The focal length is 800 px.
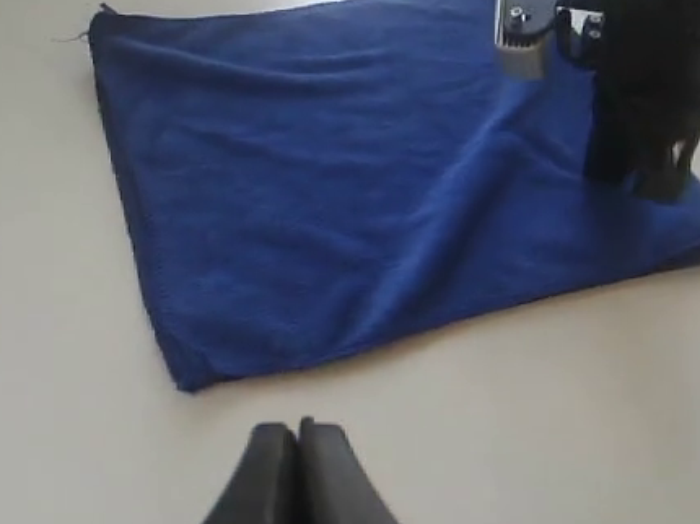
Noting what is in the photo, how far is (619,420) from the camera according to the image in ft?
1.294

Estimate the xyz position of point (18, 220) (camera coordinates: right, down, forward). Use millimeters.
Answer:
(-185, -23, 436)

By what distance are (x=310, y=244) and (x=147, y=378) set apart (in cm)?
11.2

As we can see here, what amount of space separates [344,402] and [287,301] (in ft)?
0.196

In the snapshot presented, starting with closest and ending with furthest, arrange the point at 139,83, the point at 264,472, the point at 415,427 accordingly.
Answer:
1. the point at 264,472
2. the point at 415,427
3. the point at 139,83

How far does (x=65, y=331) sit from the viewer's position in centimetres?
39.5

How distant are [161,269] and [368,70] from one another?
201 mm

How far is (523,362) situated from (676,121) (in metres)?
0.135

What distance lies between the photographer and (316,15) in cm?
55.8

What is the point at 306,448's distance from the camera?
0.107 meters

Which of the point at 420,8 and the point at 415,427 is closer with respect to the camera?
the point at 415,427

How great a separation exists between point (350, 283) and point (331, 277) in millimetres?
11

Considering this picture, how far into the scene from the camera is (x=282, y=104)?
0.494m

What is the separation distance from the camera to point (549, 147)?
19.57 inches

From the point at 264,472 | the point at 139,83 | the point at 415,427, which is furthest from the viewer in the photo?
the point at 139,83

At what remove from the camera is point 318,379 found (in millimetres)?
391

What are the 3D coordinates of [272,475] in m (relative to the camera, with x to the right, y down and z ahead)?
(-0.009, 0.026, 0.097)

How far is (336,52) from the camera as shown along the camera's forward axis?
53.4 centimetres

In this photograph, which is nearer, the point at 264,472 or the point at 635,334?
the point at 264,472

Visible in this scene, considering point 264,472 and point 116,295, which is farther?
point 116,295

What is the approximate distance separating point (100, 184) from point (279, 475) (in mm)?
393

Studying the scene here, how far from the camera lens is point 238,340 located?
0.387m

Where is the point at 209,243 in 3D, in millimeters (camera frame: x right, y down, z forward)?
(-75, -10, 425)
